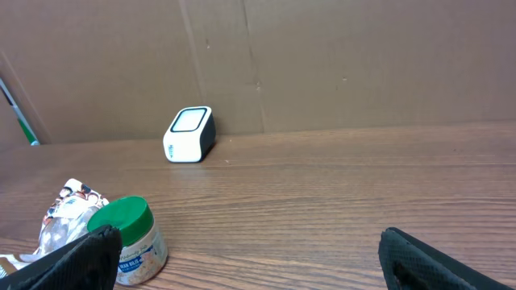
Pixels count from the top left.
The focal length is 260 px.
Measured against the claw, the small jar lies left.
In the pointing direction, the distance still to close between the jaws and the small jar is 16.3 cm.
